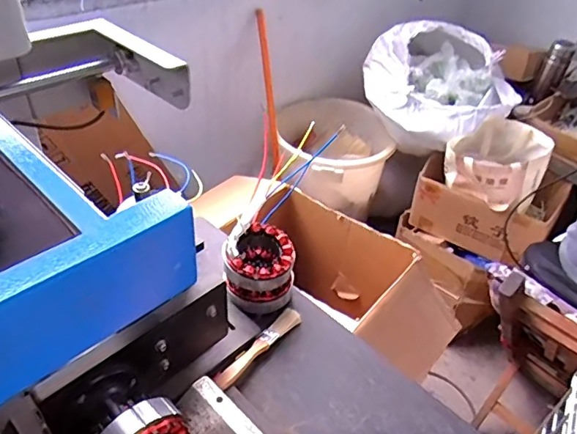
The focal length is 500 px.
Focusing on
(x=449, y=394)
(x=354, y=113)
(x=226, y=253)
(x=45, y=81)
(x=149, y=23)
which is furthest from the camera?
(x=354, y=113)

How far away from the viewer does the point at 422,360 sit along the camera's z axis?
1.081 metres

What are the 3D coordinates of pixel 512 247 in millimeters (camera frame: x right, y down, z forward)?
(583, 79, 1297)

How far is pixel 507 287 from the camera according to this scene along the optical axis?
84.6 cm

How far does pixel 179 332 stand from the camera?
483 millimetres

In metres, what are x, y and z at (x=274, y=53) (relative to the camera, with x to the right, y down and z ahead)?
(-0.044, -0.501, 1.529)

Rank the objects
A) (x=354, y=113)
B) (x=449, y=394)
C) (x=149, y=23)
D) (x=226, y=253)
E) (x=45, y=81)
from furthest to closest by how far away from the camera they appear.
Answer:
(x=354, y=113) → (x=449, y=394) → (x=149, y=23) → (x=226, y=253) → (x=45, y=81)

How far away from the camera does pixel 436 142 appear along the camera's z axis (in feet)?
4.536

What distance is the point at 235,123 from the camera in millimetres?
1519

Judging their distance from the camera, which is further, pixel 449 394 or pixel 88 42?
pixel 449 394

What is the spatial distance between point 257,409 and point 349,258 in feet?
2.544

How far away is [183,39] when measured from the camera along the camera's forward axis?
1.324 m

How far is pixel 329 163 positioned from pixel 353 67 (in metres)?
0.533

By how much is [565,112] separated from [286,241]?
4.048 feet

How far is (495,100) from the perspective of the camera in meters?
1.410

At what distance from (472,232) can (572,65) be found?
709 millimetres

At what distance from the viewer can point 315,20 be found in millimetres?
1622

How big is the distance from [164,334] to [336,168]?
1.034m

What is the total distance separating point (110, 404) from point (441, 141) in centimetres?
115.2

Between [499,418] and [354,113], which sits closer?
[499,418]

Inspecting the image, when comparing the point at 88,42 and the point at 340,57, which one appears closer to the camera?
the point at 88,42

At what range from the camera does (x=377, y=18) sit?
1.685m

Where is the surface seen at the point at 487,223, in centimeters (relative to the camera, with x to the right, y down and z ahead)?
(52.9, 1.7, 133.0)
